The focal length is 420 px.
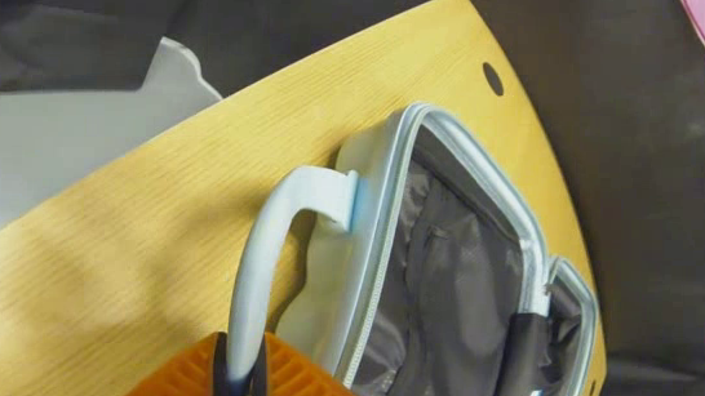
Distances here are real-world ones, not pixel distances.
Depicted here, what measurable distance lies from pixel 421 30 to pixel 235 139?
318 mm

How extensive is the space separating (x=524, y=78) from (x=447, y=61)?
0.281 m

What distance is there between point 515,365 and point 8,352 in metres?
0.317

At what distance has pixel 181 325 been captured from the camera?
0.540 ft

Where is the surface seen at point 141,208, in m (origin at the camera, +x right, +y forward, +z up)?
(-0.092, 0.165, -0.006)

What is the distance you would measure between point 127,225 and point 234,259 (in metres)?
0.056

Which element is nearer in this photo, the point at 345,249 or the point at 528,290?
the point at 345,249

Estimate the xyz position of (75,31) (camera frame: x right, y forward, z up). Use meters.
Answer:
(-0.486, 0.570, 0.349)

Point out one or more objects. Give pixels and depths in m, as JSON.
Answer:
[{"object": "wooden table", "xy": [122, 244], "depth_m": 0.155}, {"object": "small pale suitcase", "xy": [442, 272], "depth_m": 0.260}]

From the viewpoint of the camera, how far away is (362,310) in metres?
0.155

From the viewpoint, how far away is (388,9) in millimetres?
689

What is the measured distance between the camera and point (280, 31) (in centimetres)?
78.9

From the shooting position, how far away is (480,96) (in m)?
0.500

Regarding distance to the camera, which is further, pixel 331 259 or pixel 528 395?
pixel 528 395

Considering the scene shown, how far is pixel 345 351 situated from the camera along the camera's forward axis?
14.7 cm

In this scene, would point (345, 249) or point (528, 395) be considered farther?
point (528, 395)

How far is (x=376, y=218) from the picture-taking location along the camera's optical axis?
174 mm

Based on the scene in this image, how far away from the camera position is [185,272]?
0.568 feet
